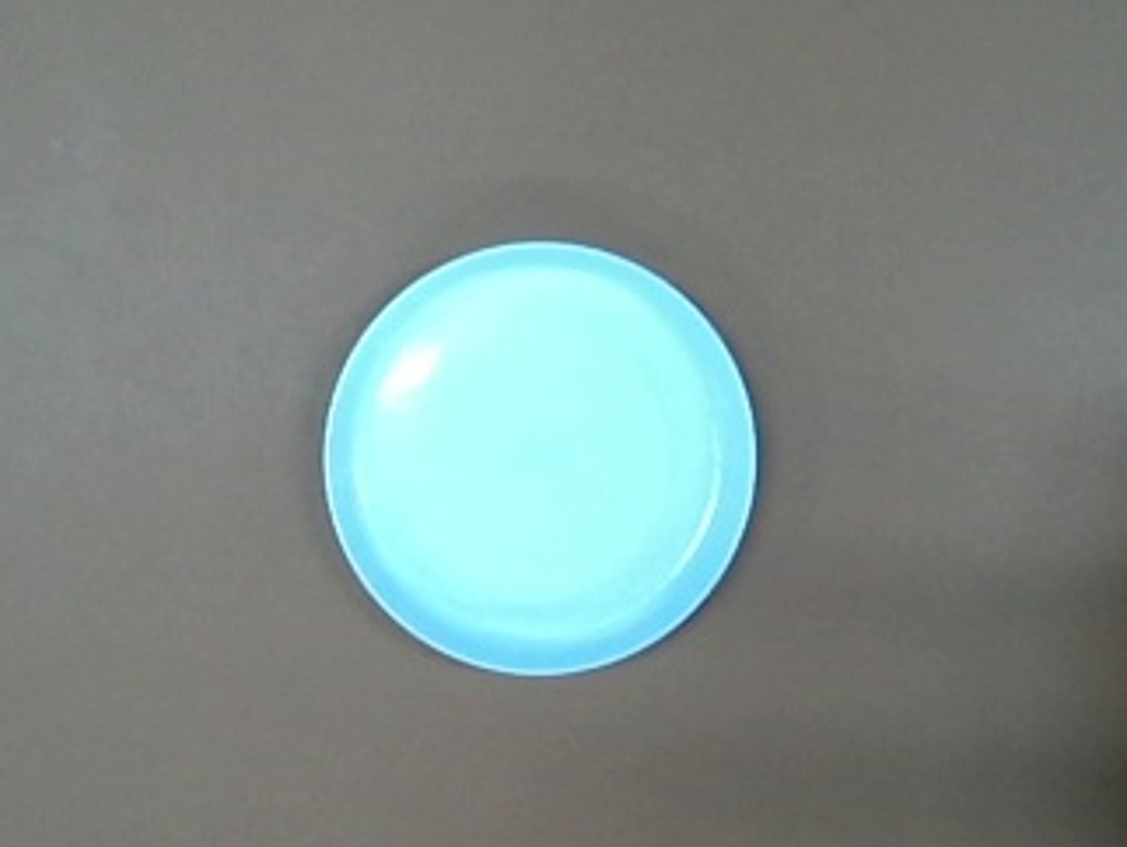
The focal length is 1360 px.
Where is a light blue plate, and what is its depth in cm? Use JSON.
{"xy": [540, 456], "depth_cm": 59.7}
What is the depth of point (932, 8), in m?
0.58
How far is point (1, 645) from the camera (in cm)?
61.2
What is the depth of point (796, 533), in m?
0.60
